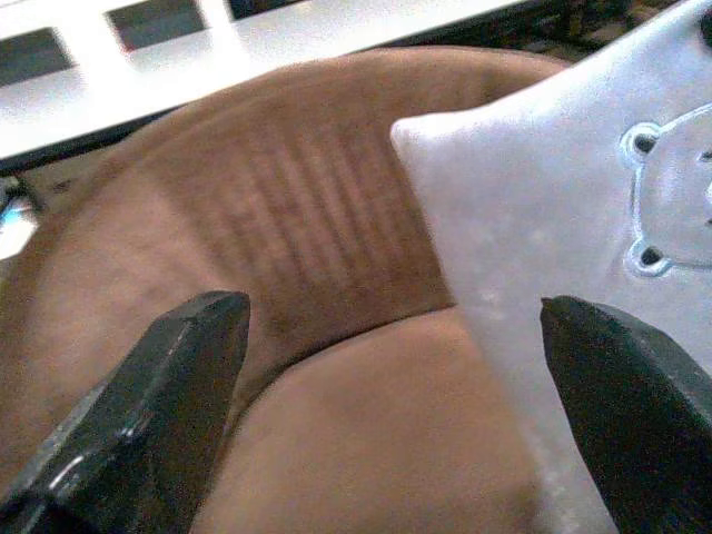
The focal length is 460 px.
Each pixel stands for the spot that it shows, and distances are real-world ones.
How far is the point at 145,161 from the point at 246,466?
0.391 meters

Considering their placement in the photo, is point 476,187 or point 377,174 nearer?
point 476,187

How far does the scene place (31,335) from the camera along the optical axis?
0.426m

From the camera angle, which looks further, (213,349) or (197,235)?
(197,235)

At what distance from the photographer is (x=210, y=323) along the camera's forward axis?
0.259 ft

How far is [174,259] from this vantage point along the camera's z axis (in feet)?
1.748

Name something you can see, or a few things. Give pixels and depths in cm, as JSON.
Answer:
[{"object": "ribbed backrest", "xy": [302, 213], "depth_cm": 59.1}, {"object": "seat", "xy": [378, 446], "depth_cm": 51.7}]

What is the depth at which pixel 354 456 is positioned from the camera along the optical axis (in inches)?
20.29

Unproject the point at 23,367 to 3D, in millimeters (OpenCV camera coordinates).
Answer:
(-308, 92, 412)

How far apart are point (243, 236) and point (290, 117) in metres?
0.166

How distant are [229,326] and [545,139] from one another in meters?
0.218

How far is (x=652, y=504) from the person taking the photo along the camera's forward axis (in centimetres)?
6.6

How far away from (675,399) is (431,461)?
0.471 metres

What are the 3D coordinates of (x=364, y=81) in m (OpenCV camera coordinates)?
(0.007, -0.244, 0.593)

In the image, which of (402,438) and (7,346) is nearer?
(7,346)

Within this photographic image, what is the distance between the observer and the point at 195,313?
0.080m

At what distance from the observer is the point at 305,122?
1.922 ft

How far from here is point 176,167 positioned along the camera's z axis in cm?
55.5
